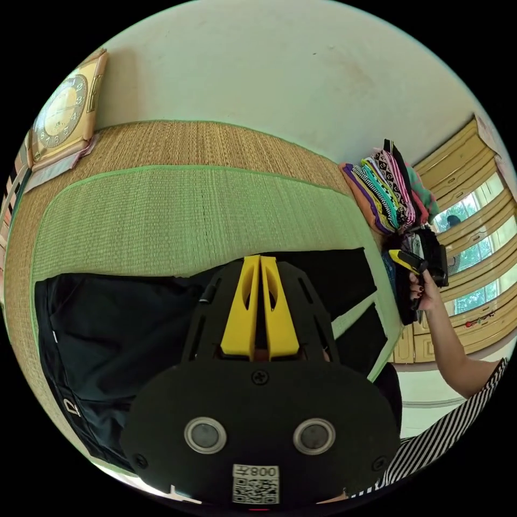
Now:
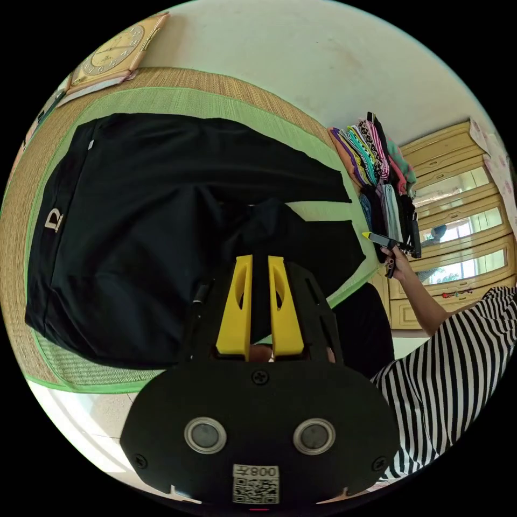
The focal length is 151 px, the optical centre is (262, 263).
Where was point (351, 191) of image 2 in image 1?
[373, 253]
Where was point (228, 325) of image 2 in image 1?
moved
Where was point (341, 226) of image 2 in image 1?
[362, 323]
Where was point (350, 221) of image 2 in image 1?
[373, 304]
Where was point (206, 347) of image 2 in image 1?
on the gripper
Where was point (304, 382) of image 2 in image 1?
on the gripper
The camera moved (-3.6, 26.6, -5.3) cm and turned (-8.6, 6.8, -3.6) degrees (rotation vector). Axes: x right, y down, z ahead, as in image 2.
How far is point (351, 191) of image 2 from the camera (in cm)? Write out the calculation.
Same point in image 1: (373, 253)
Lens distortion: too large to triangulate
Depth ≈ 64.1 cm
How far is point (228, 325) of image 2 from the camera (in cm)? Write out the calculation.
Same point in image 1: it moved, so can't triangulate
Depth ≈ 7.1 cm
